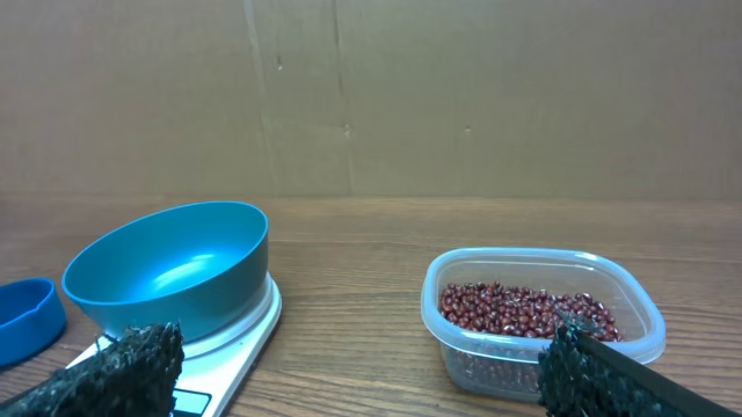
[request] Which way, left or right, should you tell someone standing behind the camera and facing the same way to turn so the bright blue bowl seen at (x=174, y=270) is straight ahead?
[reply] Left.
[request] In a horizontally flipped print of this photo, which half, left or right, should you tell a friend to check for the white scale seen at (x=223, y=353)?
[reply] Right.
